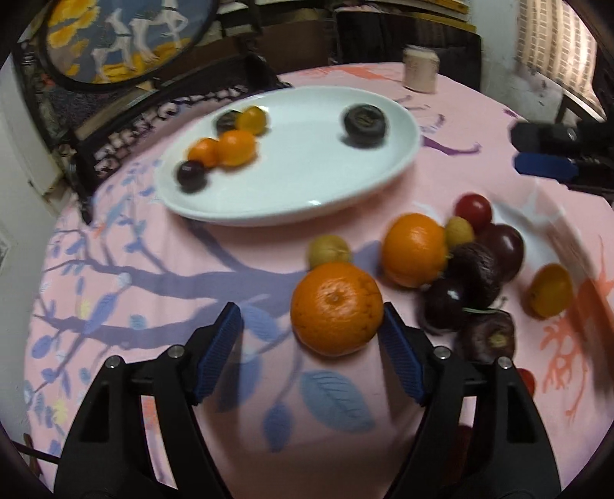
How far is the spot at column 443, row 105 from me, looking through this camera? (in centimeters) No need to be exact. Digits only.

29

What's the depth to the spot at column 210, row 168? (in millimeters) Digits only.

217

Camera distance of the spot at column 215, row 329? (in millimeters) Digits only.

91

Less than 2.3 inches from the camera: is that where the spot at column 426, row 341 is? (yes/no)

no

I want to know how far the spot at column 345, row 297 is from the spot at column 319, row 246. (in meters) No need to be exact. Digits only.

0.04

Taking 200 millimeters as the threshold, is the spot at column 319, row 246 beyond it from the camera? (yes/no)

no

